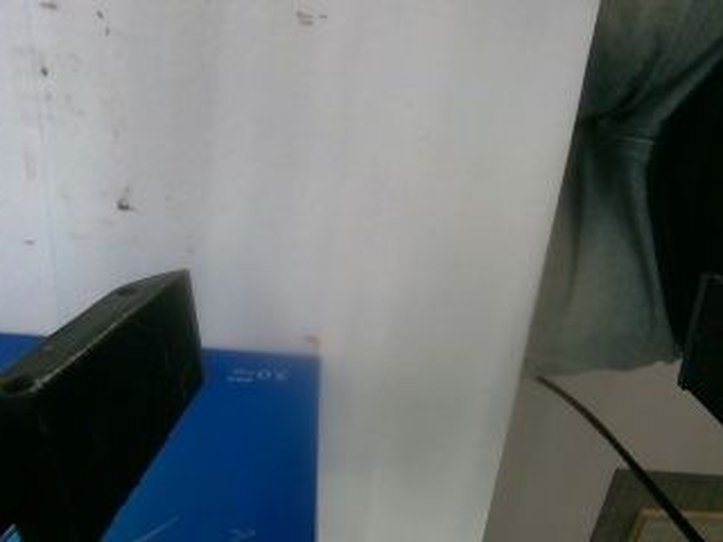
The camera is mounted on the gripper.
Q1. Give the 3D distance separating the spot at pixel (x=177, y=441) and the spot at pixel (x=715, y=172).
A1. approx. 15.9 inches

Q2. Camera-to-spot at pixel (x=448, y=190) range?
A2. approx. 11.5 inches

Q3. From the camera, how far is the spot at pixel (x=197, y=464)?
A3. approx. 8.4 inches

Q4. Range to the spot at pixel (x=242, y=470)?
A4. approx. 8.4 inches

Q5. Is the spot at pixel (x=12, y=222) more in the foreground than the spot at pixel (x=715, y=172)? Write 1 for yes and 0 for no.
A5. 1

